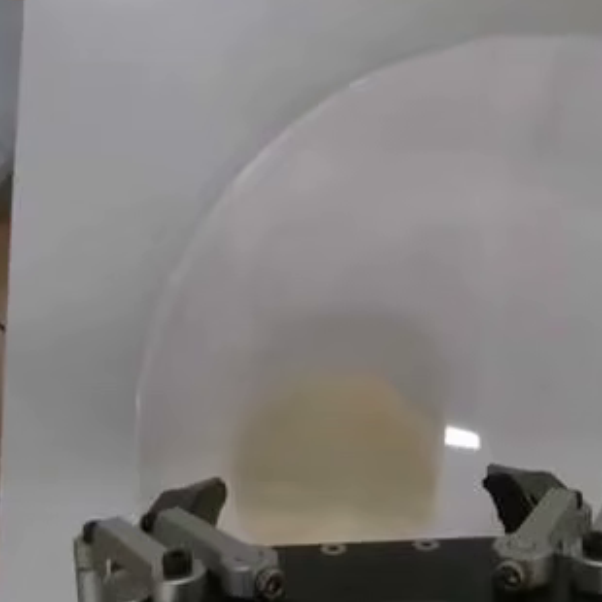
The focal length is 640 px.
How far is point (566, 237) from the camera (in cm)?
25.9
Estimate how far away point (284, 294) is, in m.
0.250
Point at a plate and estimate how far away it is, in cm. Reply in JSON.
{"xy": [571, 261], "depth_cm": 26.1}
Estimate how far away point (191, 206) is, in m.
0.255
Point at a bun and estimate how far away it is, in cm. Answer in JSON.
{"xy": [338, 435], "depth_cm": 26.1}
